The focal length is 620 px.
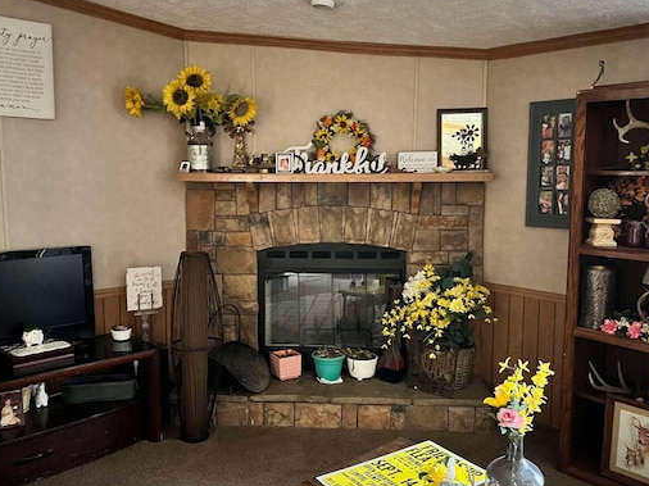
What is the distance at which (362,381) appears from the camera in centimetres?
399

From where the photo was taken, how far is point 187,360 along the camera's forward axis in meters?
3.50

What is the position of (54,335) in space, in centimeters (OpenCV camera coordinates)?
(-147, 50, 343)

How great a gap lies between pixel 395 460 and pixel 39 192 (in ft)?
7.65

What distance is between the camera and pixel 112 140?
12.0 feet

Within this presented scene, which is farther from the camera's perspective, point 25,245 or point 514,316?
point 514,316

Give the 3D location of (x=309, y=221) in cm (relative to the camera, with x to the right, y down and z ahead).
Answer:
(-10, -14, 409)

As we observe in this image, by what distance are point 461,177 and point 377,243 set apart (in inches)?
27.6

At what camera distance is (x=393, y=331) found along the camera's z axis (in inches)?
153

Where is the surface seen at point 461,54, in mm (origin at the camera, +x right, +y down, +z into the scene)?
(878, -1212, 3978)

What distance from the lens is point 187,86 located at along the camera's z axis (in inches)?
144

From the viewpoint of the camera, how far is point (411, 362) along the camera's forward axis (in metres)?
3.90

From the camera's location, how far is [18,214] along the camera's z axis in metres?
3.30

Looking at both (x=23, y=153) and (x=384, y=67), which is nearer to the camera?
(x=23, y=153)

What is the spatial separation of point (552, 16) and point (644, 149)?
84 cm

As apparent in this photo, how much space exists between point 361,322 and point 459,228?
93 cm

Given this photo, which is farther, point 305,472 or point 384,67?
point 384,67

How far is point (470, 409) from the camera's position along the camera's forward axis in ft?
12.2

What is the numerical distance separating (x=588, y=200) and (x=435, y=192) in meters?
1.10

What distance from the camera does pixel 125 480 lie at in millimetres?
3127

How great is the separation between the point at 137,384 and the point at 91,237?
2.89ft
